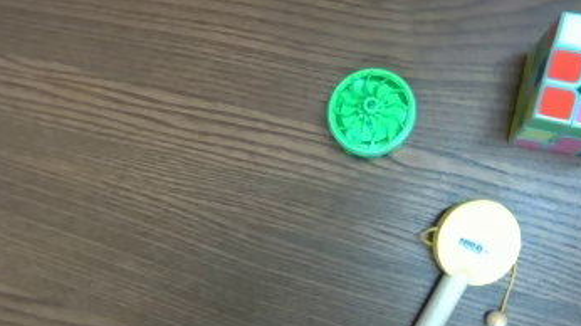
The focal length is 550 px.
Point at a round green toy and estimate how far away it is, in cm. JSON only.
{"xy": [373, 99], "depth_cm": 32.2}
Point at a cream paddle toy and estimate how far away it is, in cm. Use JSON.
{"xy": [474, 239], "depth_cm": 31.4}
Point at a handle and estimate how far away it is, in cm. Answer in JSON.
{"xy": [450, 286], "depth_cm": 31.9}
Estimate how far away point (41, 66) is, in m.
0.393
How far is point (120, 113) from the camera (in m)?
0.380
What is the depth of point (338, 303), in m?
0.347
